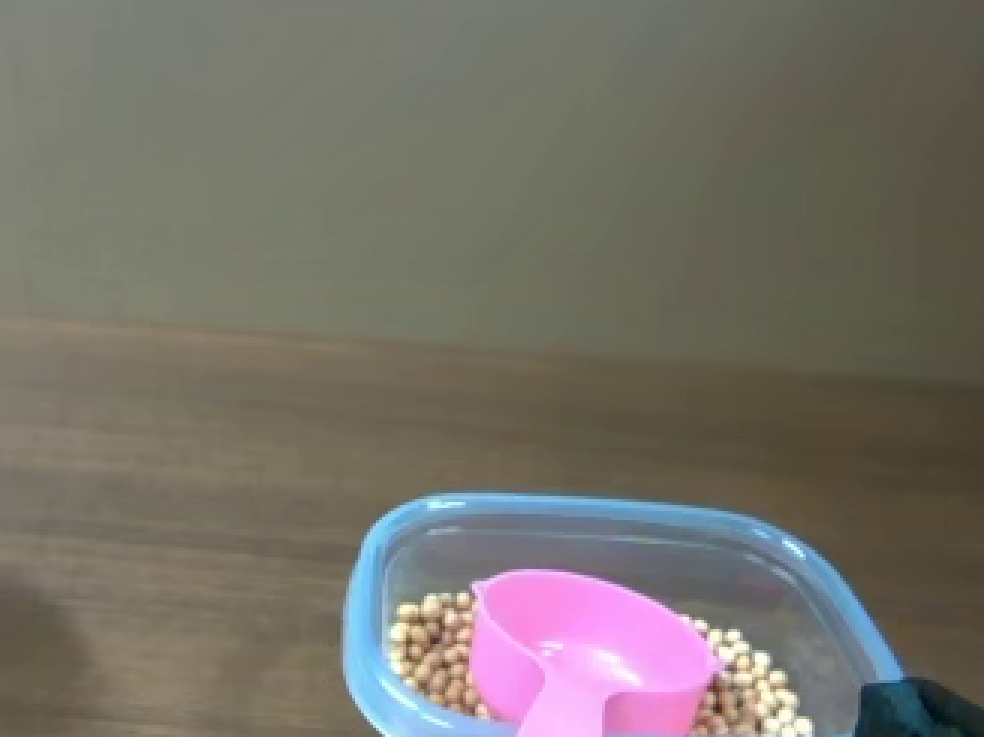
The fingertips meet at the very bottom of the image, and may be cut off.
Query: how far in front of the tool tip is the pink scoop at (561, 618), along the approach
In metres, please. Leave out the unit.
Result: 0.193
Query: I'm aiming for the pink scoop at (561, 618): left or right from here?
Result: right
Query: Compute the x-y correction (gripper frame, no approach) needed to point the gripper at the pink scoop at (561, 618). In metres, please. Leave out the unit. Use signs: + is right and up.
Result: (0.050, -0.144)
